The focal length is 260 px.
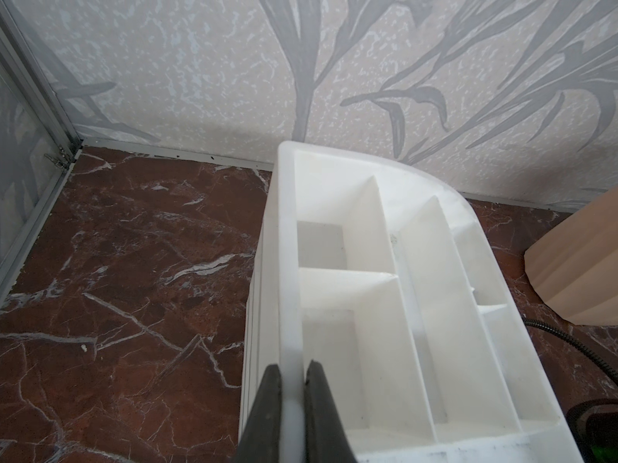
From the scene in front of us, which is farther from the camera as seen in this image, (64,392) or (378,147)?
(378,147)

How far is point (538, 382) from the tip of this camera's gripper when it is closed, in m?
0.167

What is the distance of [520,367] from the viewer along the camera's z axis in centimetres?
17.7

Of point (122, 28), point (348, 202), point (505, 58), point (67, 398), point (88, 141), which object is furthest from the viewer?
point (88, 141)

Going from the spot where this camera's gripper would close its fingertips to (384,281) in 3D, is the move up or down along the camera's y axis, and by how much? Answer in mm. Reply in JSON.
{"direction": "up", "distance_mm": 21}

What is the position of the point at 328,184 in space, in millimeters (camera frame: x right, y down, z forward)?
(13, -32, 192)

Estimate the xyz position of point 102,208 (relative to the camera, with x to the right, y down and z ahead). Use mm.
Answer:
(-304, -32, 366)

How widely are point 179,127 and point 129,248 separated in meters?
0.214

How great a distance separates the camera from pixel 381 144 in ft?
1.666

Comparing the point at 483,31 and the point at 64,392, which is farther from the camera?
the point at 483,31

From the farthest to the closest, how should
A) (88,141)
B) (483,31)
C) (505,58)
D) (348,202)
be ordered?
(88,141), (505,58), (483,31), (348,202)

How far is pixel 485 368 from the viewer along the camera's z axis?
0.551 feet

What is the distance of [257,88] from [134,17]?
169 millimetres

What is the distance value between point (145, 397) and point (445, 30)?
1.864 feet

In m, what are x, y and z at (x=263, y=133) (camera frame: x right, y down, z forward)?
(-0.084, -0.167, 0.466)

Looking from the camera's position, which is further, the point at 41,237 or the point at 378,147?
the point at 378,147

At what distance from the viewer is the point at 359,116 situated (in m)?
0.455

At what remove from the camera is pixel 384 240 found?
0.576 ft

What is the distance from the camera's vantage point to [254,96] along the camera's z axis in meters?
0.409

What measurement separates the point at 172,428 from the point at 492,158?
69.1 centimetres

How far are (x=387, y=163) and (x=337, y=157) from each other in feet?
0.131

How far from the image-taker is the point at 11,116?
0.336 meters

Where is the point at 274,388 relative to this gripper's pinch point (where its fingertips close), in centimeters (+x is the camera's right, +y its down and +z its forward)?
(-0.6, -0.4, -1.5)

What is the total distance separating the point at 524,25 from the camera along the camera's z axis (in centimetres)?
36.5

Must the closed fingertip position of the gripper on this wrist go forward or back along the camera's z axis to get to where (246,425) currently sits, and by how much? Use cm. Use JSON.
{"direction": "back", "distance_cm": 2.8}

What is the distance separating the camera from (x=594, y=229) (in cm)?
42.2

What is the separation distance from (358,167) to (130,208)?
0.360 m
